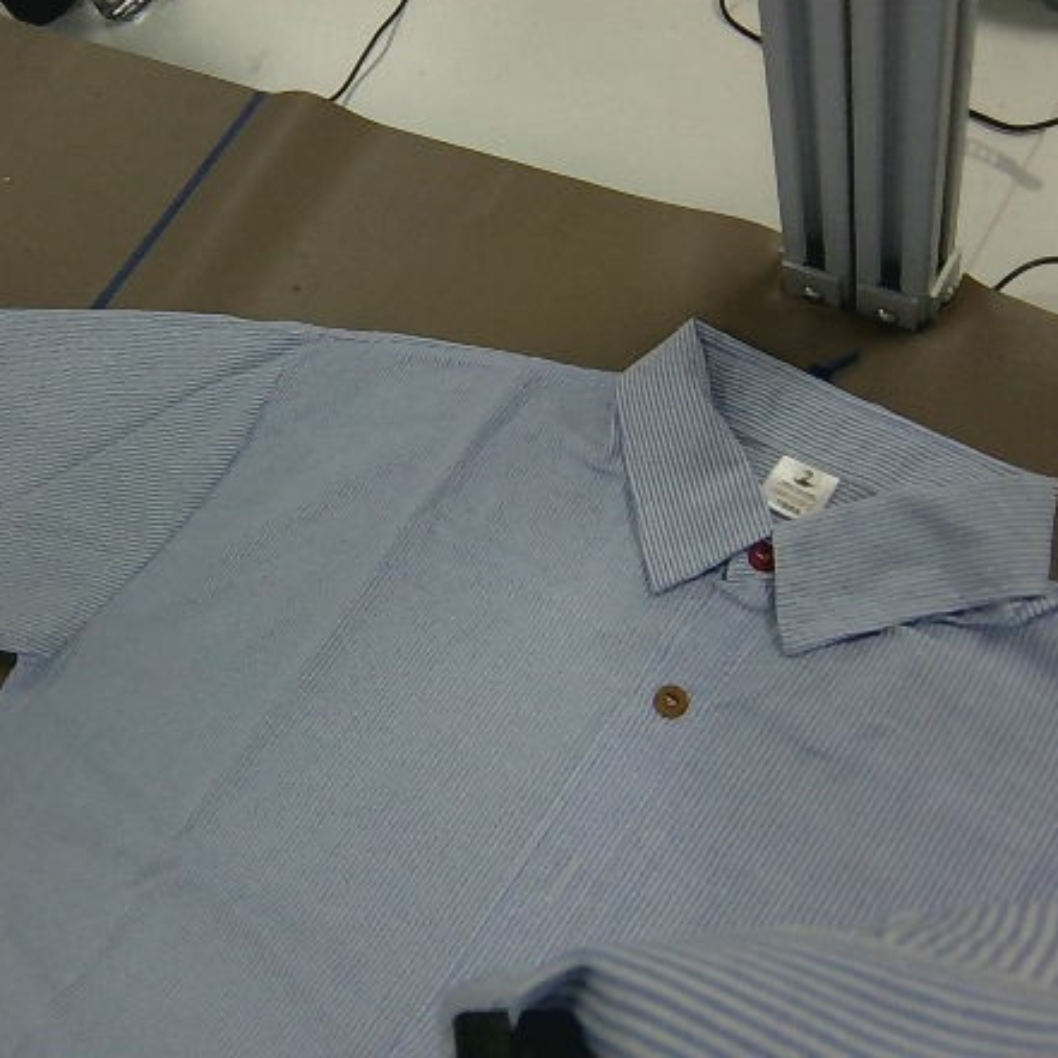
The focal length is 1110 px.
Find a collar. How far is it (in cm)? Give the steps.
Position in the image: (932, 529)
Edge pixels: (617, 431), (1000, 601)
Size in pixels = sqrt((1000 - 617)**2 + (601 - 431)**2) = 419 px
True size ~ 16.6 cm
Distance from the camera = focal length * true size / size in pixels = 1110 * 16.6 / 419 = 44.0 cm
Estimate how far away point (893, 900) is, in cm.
38.3
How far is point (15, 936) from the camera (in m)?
0.491
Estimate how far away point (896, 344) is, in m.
0.478
